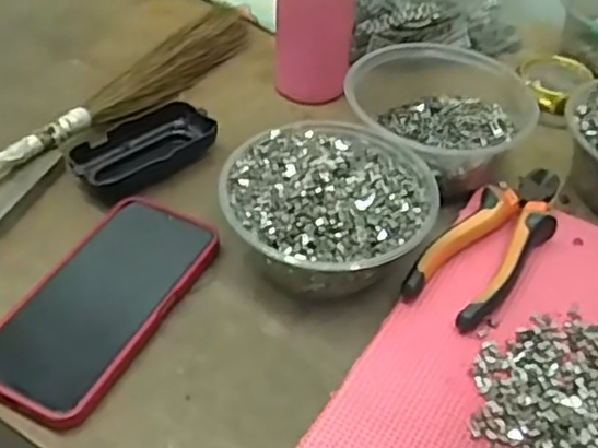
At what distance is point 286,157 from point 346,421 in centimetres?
16.7

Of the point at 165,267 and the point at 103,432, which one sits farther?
the point at 165,267

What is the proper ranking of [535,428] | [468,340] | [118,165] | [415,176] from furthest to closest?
[118,165] → [415,176] → [468,340] → [535,428]

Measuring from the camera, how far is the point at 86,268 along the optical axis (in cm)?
48.0

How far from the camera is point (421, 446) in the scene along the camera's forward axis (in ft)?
1.29

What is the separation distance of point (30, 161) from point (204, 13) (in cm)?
24.2

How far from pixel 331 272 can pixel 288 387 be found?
0.07 metres

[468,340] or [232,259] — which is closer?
[468,340]

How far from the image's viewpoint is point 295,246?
440 mm

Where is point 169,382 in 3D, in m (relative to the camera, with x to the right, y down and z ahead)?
(-0.075, 0.092, 0.429)

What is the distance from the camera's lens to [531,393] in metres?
0.41

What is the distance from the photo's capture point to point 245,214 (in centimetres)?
44.6

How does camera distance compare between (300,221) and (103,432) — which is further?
(300,221)

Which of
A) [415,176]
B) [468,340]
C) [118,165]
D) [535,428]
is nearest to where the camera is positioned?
[535,428]

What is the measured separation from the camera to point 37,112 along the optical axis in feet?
2.01

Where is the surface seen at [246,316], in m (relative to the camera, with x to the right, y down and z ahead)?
(-0.033, 0.058, 0.466)

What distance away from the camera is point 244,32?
0.69m

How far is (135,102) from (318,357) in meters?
0.27

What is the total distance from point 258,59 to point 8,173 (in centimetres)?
25.7

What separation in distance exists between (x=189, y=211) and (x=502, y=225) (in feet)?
0.71

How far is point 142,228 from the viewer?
19.86 inches

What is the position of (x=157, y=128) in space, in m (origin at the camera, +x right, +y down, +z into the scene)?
(-0.110, -0.075, 0.577)

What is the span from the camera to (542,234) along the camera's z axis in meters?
0.49
